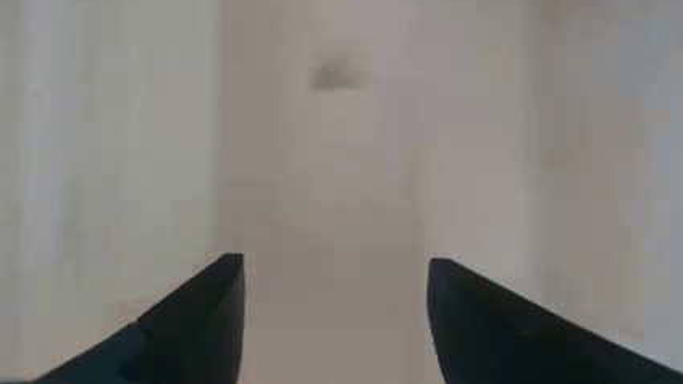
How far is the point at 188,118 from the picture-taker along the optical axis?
0.769 ft

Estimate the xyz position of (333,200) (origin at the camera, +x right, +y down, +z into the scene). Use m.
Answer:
(-0.004, 0.004, 0.235)

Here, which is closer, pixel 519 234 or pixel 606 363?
pixel 606 363

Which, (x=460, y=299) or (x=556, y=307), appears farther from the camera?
(x=556, y=307)

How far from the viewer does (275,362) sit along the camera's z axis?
227mm

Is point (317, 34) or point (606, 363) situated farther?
point (317, 34)

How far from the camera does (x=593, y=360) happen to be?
7.3 cm

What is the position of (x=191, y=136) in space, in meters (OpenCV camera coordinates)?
(-0.069, -0.026, 0.234)

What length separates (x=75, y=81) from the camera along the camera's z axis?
0.764 feet

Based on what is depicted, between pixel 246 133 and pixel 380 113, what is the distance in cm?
6.1

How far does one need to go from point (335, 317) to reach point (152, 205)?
0.10 m

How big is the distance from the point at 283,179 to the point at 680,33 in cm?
18.7

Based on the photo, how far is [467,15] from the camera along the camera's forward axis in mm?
246

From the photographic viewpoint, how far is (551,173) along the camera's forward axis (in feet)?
0.79

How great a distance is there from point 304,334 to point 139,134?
118mm

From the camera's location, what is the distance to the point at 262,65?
9.39 inches

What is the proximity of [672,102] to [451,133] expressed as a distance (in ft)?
0.32

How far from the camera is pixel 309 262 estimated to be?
0.761ft

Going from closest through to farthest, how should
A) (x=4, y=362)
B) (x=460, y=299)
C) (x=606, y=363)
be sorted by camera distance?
(x=606, y=363) < (x=460, y=299) < (x=4, y=362)

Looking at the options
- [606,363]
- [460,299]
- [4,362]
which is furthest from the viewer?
[4,362]

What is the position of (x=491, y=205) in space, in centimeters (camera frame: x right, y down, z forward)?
(6.5, 0.6, 23.9)

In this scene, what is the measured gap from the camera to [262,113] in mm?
237

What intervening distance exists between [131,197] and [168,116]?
0.04 meters
